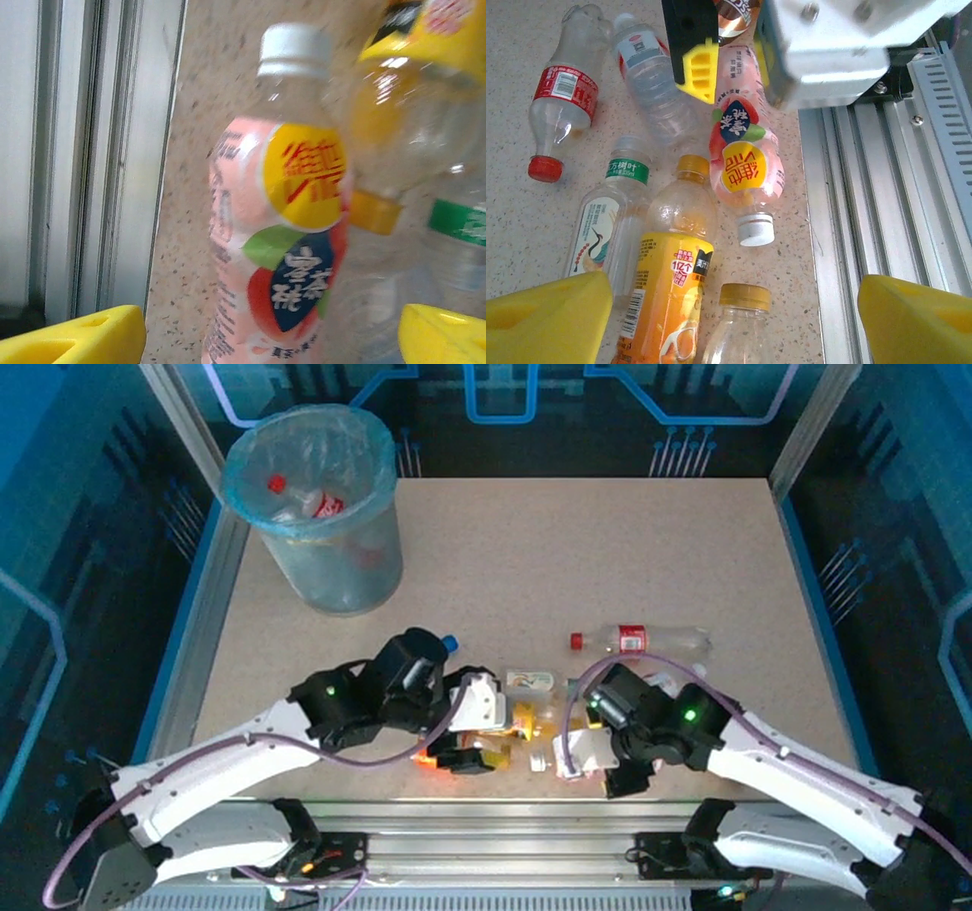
How far is it from the fingertips to the pink peach-labelled bottle at pixel column 277, row 247?
Options: 4 cm | 6 cm
-> 4 cm
